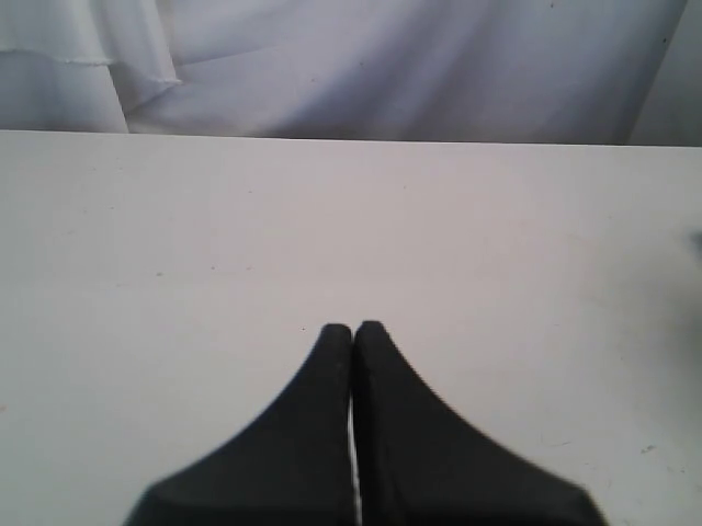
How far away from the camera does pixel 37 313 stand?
0.406m

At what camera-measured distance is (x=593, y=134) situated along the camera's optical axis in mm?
892

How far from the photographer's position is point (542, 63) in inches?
32.72

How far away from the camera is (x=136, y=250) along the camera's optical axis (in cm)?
47.7

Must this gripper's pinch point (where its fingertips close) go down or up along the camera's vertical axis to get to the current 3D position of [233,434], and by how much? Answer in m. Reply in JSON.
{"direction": "down", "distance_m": 0.083}

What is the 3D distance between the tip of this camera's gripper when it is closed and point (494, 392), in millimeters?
256

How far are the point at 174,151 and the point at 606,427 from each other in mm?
538

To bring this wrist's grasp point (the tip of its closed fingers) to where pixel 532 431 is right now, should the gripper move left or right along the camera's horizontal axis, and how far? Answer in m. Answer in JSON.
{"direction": "right", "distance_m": 0.108}

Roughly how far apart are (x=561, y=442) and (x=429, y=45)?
633 mm

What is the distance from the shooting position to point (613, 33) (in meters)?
0.809

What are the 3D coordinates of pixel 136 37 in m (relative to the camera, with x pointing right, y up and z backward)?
(-0.301, 0.285, -0.772)

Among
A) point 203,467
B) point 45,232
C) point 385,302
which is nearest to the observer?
point 203,467

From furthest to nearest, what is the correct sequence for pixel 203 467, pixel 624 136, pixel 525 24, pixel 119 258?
pixel 624 136 → pixel 525 24 → pixel 119 258 → pixel 203 467

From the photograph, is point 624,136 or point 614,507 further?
point 624,136

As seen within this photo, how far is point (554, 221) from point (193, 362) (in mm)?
363

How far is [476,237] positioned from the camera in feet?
1.660

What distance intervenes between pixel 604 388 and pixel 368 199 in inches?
11.43

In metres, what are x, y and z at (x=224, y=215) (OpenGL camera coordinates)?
(-0.123, 0.023, -0.531)

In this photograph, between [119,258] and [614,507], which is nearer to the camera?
[614,507]

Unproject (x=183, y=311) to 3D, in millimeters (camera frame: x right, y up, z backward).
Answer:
(-125, -55, -410)

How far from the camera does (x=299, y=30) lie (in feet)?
2.584

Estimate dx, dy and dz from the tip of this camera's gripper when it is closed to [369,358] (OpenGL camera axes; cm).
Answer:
(0.2, 1.0, 2.2)

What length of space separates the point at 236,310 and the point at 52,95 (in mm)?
576

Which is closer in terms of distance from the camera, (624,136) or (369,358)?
(369,358)

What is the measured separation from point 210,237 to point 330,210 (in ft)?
0.398

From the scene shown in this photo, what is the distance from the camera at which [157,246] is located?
48.5 centimetres

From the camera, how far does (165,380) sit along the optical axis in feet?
1.158
